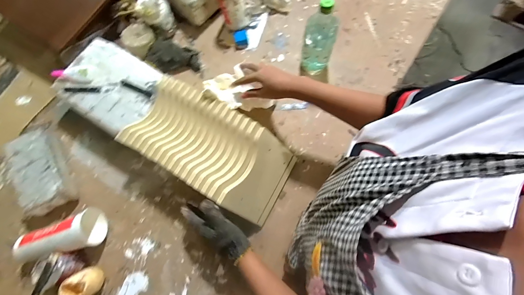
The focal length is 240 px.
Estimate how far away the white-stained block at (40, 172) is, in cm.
62.7
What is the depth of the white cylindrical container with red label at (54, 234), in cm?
56.1
